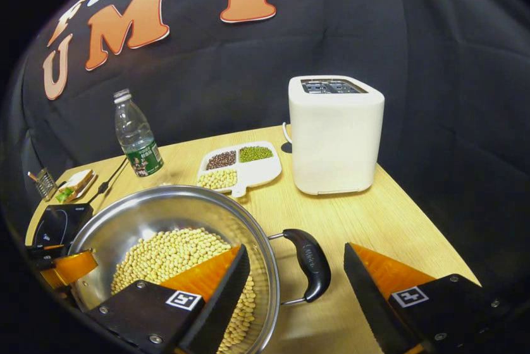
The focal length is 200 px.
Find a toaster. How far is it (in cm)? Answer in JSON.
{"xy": [337, 133], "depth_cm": 23.1}
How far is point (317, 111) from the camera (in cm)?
21.9
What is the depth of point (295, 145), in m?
0.261
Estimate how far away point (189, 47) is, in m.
0.438
